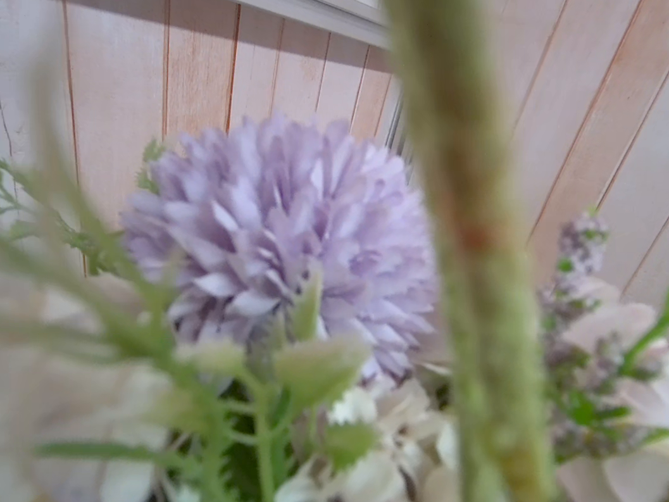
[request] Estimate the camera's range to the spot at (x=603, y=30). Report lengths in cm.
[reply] 48.5 cm.
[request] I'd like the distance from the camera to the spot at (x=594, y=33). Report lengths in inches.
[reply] 19.3 in.
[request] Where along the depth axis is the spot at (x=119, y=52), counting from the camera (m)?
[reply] 0.342 m.
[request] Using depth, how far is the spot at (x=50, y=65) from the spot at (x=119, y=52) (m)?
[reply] 0.049 m.
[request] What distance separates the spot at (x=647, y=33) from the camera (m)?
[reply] 0.462 m.
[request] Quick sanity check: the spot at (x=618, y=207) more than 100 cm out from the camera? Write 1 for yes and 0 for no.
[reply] 0
